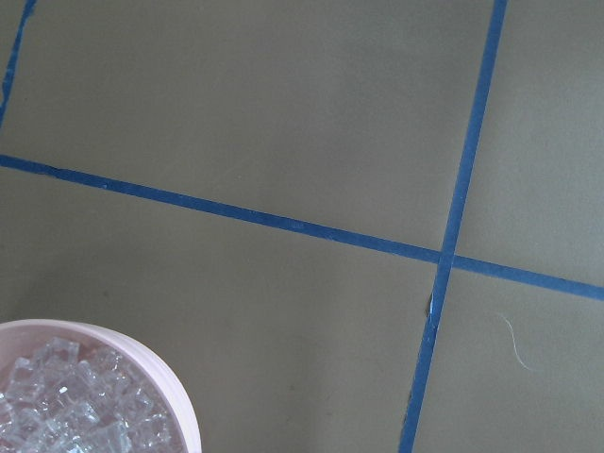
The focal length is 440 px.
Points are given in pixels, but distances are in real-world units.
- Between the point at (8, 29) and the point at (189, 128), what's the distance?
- About 19.4 centimetres.
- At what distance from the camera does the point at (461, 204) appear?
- About 34.9 centimetres.
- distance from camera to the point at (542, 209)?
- About 34.4 centimetres.
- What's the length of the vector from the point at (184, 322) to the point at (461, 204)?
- About 24.4 centimetres.
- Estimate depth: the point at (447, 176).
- About 35.2 centimetres.
